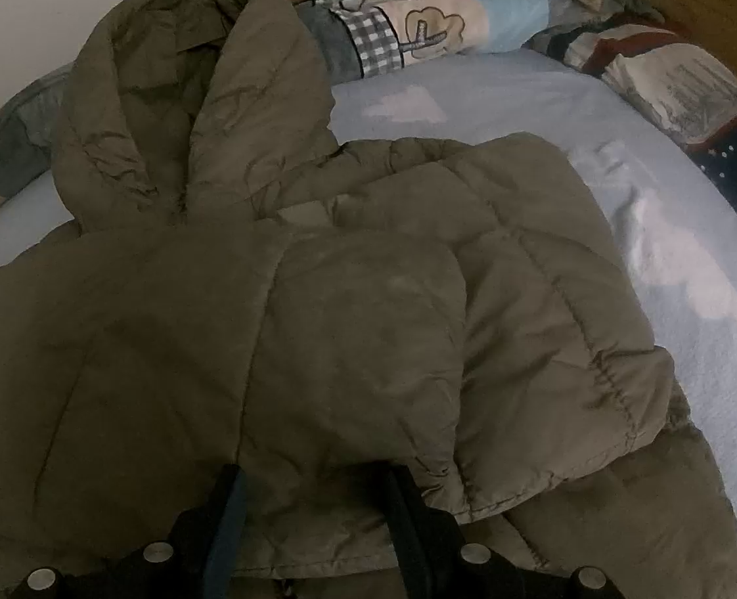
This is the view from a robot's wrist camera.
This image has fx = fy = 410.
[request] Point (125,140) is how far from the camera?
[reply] 269 mm
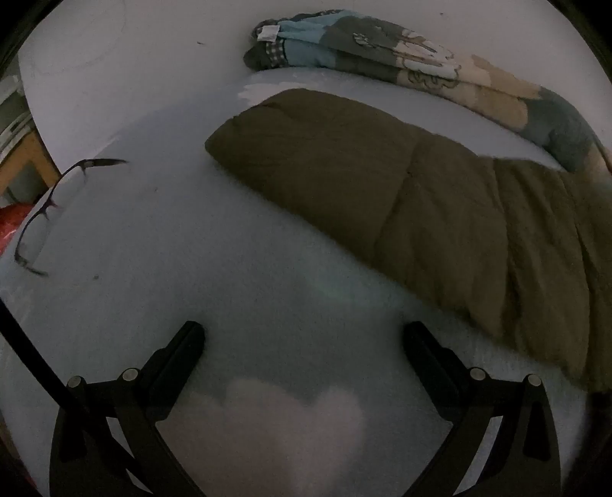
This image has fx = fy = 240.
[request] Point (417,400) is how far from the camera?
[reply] 78 mm
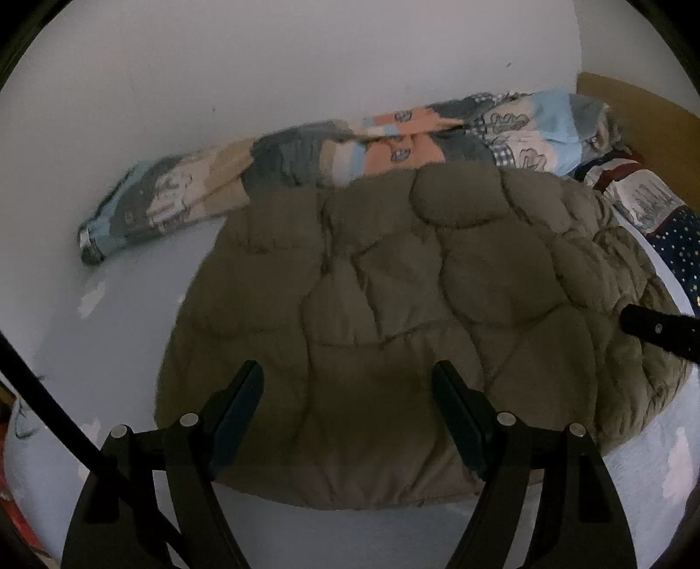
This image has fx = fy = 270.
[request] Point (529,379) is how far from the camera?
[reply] 117 mm
